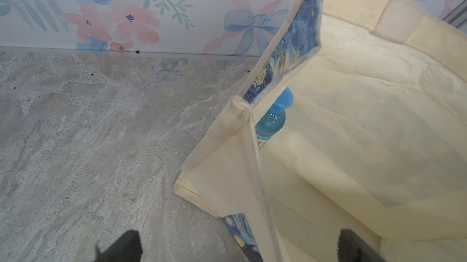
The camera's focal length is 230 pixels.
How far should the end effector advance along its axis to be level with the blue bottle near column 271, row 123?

I'd say 18.3 cm.

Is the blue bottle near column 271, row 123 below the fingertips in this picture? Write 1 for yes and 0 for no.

0.

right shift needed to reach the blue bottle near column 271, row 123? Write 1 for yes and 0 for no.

1

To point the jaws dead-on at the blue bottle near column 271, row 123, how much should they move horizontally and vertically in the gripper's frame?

Go 3.8 cm right and 5.6 cm down.

